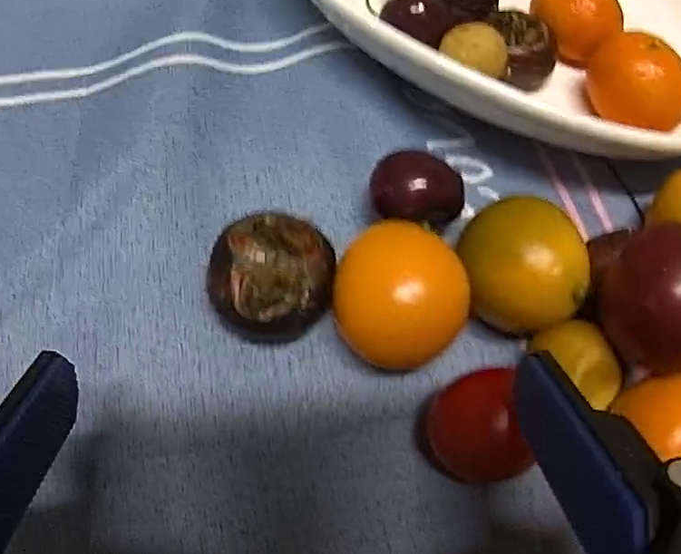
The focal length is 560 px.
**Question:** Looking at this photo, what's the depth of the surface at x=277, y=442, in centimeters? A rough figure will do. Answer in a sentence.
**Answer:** The distance between the lens and the surface at x=277, y=442 is 14cm.

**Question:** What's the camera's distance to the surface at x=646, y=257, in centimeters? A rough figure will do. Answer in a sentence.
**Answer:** Along the camera's viewing axis, the surface at x=646, y=257 is 12cm out.

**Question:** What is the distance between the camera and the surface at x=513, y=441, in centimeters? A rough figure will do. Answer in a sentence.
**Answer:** In camera coordinates, the surface at x=513, y=441 has a depth of 12cm.

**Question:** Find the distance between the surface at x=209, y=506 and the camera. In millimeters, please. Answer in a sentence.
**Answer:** From the viewpoint of this photo, the surface at x=209, y=506 is 124mm away.

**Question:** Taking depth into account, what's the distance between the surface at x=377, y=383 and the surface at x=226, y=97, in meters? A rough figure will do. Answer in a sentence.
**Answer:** From the surface at x=377, y=383 to the surface at x=226, y=97 it is 0.11m.

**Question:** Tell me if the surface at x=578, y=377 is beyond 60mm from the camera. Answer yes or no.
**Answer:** Yes

